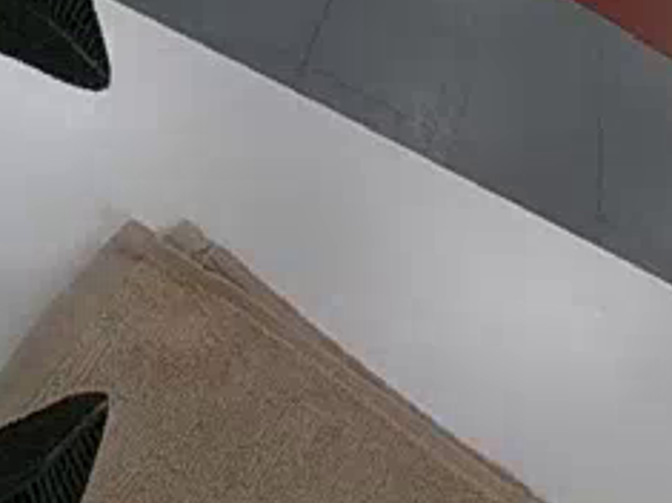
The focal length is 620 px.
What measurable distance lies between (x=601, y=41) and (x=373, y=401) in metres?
1.950

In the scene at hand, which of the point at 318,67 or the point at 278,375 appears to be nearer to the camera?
the point at 278,375

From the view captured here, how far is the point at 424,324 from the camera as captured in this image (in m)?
0.309

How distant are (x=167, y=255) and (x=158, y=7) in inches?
48.07

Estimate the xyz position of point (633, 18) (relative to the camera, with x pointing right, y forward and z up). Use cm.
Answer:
(99.4, 202.2, 78.1)

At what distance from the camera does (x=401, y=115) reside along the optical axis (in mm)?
1459

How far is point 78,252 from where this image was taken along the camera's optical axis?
262mm

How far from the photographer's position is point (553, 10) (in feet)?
6.123

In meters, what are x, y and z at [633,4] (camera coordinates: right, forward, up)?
(1.014, 2.060, 0.845)

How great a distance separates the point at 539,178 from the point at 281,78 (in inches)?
27.06

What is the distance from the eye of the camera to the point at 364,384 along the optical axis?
0.932 ft

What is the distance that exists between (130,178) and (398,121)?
1222 mm

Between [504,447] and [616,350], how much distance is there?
0.329 feet

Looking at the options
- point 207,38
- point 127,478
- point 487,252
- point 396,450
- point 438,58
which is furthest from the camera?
point 438,58

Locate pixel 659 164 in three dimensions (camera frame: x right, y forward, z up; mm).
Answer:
(938, 1764, 254)

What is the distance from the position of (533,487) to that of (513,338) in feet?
0.241

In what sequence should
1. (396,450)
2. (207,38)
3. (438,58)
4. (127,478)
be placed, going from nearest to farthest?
(127,478) < (396,450) < (207,38) < (438,58)

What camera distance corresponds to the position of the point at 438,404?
0.295 metres

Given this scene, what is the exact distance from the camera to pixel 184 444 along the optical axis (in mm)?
247

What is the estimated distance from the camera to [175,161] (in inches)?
11.56

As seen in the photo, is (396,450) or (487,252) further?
(487,252)

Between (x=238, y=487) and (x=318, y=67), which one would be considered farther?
(x=318, y=67)

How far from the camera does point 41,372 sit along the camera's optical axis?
0.779ft
